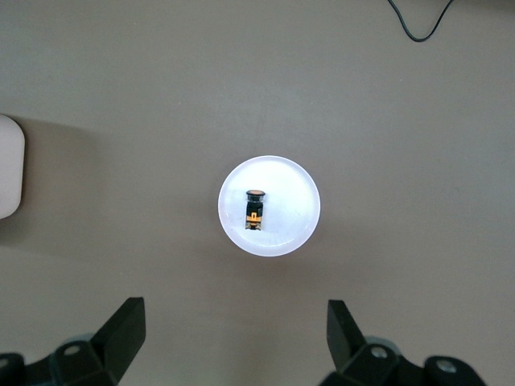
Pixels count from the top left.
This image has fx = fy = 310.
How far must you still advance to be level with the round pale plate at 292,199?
41.9 centimetres

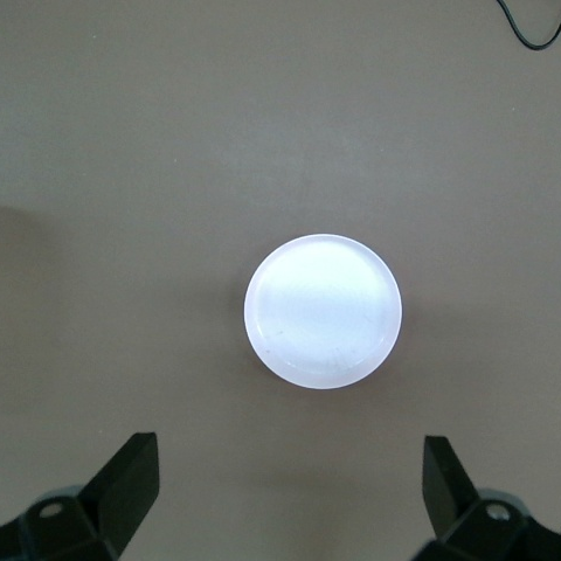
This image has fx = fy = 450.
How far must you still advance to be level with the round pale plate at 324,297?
38.5 centimetres

